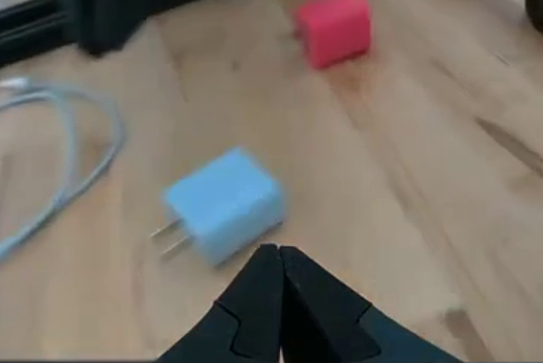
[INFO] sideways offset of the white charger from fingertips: left 1.7 cm
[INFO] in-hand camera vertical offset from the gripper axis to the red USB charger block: up 5.9 cm
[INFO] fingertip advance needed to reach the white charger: 9.9 cm
